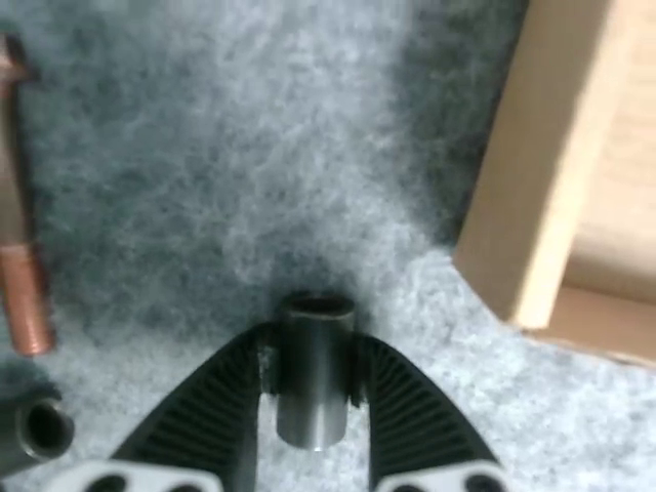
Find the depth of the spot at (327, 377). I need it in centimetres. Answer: 10.5
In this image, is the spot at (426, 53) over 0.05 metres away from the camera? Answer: Yep.
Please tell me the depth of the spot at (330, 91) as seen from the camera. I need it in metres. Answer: 0.105
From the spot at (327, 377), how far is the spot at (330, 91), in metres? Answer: 0.065
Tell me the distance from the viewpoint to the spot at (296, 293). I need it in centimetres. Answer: 11.9
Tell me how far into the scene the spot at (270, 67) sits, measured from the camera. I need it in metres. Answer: 0.104
